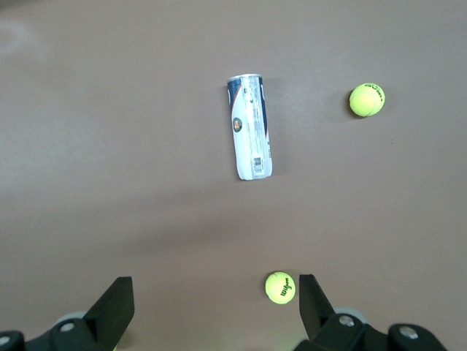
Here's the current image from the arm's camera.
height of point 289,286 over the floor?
2 inches
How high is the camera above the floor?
25 inches
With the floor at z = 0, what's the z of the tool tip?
19 inches
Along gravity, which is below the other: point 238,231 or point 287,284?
point 238,231
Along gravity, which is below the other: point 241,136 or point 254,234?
point 254,234
